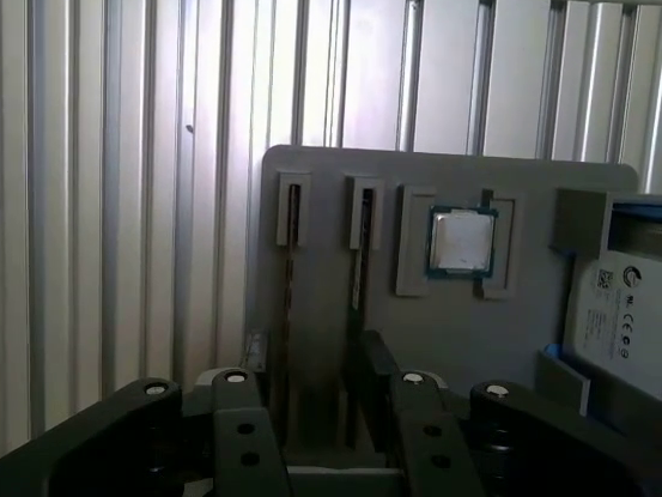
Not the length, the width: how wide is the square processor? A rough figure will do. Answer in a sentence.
A gripper closing on the square processor needs an opening of about 0.03 m.

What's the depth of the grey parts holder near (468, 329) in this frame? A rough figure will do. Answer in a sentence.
The z-distance from the camera to the grey parts holder near (468, 329) is 0.26 m.

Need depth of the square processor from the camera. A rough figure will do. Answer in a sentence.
From the lens, the square processor is about 0.25 m away.

